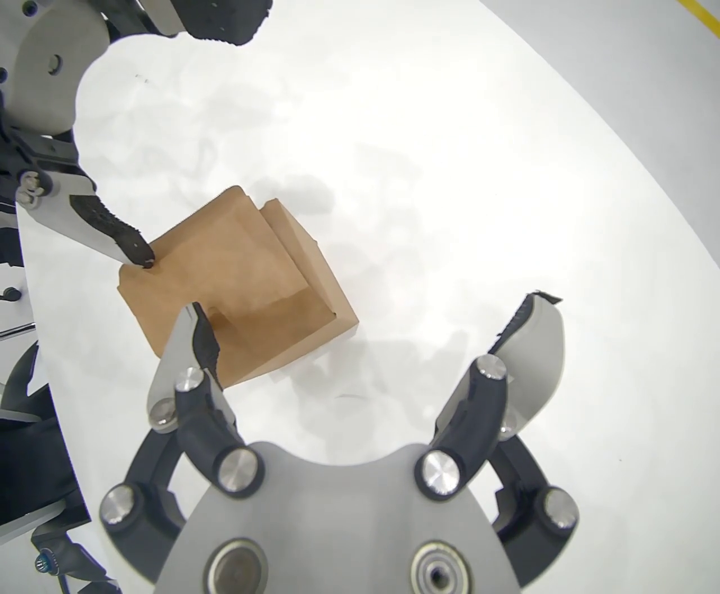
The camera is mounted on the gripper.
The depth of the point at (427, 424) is 0.202 metres.
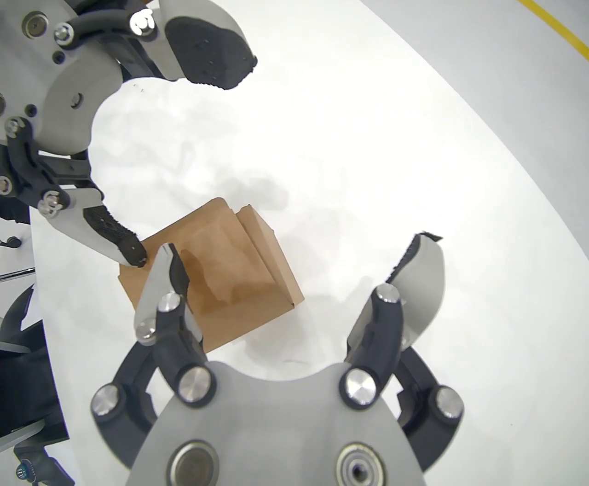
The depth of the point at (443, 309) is 0.196 metres.
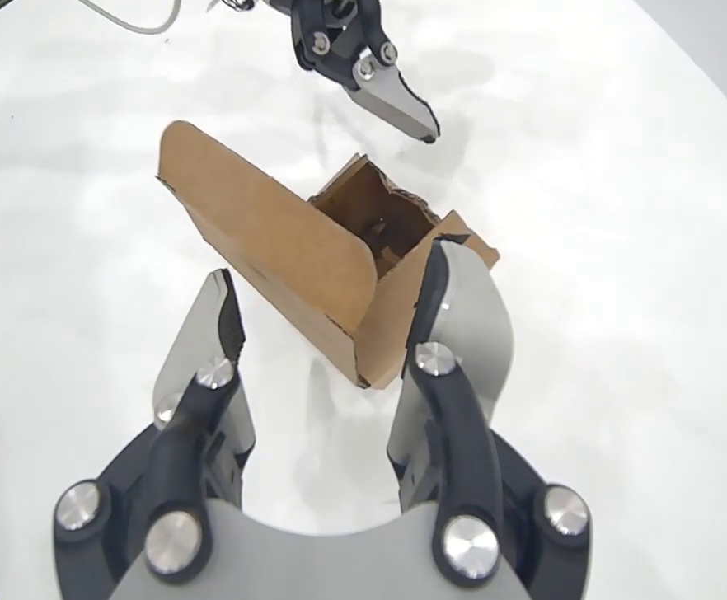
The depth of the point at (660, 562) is 0.209 metres.
